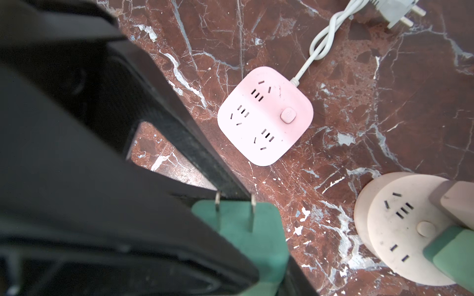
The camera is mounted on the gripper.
To grab the round beige power strip @ (x=399, y=221), should the operator jog the gripper to the right or left, as seen in the camera image?
Answer: right
If the green two-pronged plug and the pink square power strip @ (x=265, y=111) were towed in a line straight toward the camera, would the green two-pronged plug be in front?
Answer: yes
Mirror the photo across its vertical centre line. From the round beige power strip @ (x=399, y=221), which way is the green two-pronged plug now, right or left?
Answer: right
Cropping in from just one edge, from which edge, top or bottom, would the pink square power strip @ (x=265, y=111) survive longer than the green two-pronged plug?
Answer: bottom
